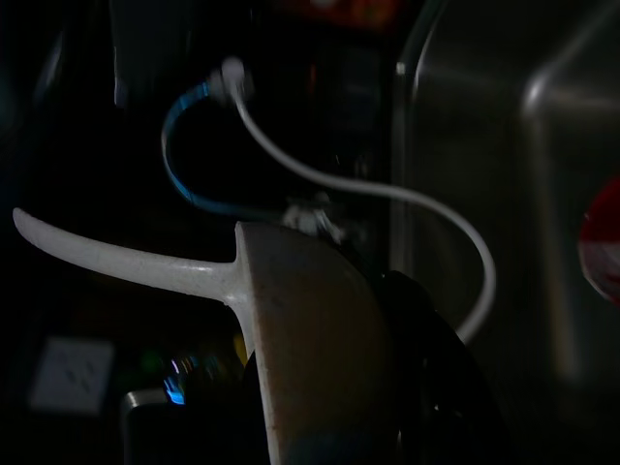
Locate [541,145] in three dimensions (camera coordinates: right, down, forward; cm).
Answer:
(30.6, -11.4, 53.3)

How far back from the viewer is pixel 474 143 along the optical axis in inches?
21.73

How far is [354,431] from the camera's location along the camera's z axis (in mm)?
59

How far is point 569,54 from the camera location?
1.657 ft

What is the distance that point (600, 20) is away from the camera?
1.534ft

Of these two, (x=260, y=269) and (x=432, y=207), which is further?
(x=432, y=207)

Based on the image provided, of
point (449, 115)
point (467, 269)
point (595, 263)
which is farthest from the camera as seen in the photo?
point (449, 115)

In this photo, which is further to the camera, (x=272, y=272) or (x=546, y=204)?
(x=546, y=204)

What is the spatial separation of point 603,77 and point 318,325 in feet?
1.861

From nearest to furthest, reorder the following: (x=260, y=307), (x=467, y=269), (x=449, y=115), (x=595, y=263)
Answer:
(x=260, y=307) < (x=595, y=263) < (x=467, y=269) < (x=449, y=115)

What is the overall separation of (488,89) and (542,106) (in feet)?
0.243

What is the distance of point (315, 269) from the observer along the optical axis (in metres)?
0.071

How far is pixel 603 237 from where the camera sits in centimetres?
38.4

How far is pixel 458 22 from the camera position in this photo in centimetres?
51.2

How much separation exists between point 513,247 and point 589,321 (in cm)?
11.3

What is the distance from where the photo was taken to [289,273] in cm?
6.7

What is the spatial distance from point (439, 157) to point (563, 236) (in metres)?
0.180

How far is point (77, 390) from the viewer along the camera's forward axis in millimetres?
473

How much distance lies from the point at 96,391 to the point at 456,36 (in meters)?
0.644

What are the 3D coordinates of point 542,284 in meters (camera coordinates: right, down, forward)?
(0.272, 0.064, 0.470)

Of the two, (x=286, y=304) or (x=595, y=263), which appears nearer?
(x=286, y=304)

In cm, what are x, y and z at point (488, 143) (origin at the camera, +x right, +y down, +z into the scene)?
(24.4, -12.2, 55.4)

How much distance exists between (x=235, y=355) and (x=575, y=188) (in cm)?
45.3
